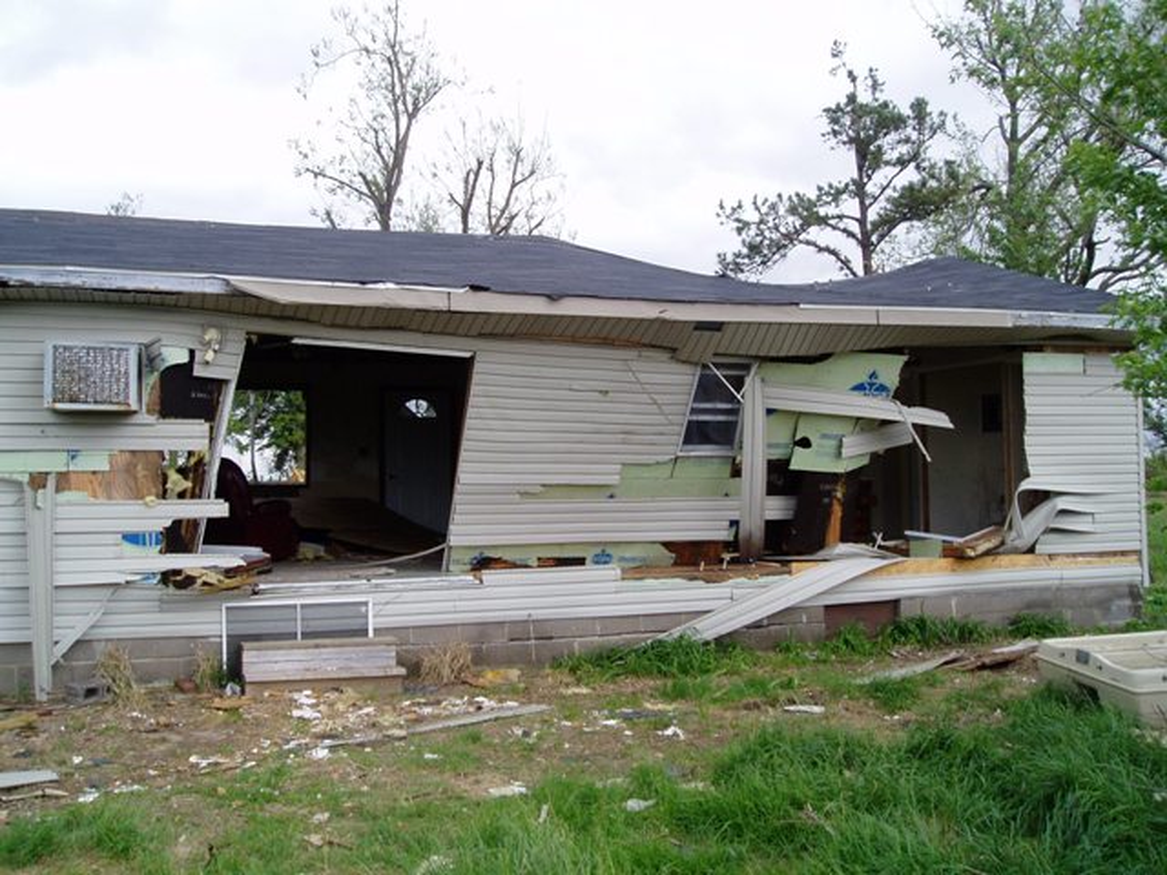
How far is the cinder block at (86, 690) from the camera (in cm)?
662.5
